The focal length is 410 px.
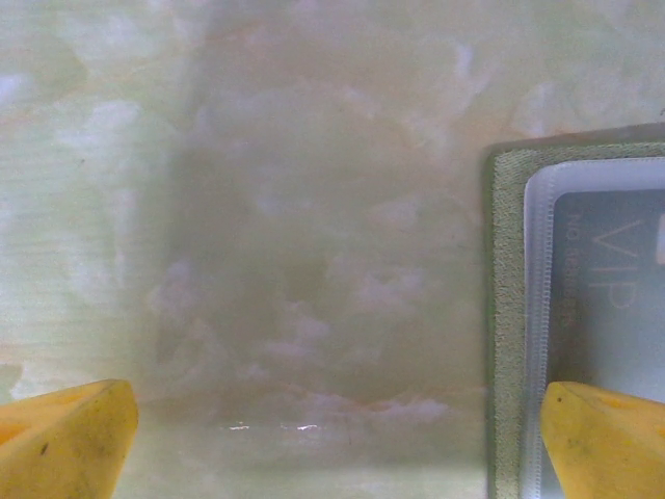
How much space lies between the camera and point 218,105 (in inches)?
3.57

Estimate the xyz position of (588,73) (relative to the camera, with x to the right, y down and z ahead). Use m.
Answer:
(0.058, -0.039, 0.091)

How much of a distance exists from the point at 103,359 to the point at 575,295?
11.4 cm

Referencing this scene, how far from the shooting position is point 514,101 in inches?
3.59

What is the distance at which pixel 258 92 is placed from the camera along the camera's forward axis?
9.0 centimetres

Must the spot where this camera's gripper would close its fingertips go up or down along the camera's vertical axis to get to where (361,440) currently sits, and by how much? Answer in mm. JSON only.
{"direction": "down", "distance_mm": 17}

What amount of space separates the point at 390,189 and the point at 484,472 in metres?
0.07

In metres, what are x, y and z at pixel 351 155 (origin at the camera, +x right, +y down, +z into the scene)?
(0.004, -0.021, 0.092)

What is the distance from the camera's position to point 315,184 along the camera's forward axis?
9.3 cm

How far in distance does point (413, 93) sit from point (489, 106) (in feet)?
0.06

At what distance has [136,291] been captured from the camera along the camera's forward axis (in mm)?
95

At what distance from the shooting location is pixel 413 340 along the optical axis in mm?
97

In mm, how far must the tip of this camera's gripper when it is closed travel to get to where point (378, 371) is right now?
10

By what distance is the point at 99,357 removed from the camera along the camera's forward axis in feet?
0.32

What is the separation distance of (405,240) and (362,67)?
4.0cm

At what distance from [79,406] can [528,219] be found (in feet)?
0.33

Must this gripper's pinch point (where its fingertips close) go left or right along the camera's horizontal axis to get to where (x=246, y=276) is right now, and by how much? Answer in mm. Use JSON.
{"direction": "left", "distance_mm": 21}

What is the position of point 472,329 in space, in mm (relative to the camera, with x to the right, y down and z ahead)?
(33, 19, 97)

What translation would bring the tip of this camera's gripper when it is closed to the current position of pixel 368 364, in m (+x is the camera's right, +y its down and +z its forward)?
(0.008, -0.002, 0.003)

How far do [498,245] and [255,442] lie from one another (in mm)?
75

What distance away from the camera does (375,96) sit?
0.09 m

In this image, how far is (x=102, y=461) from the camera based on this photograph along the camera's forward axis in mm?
83
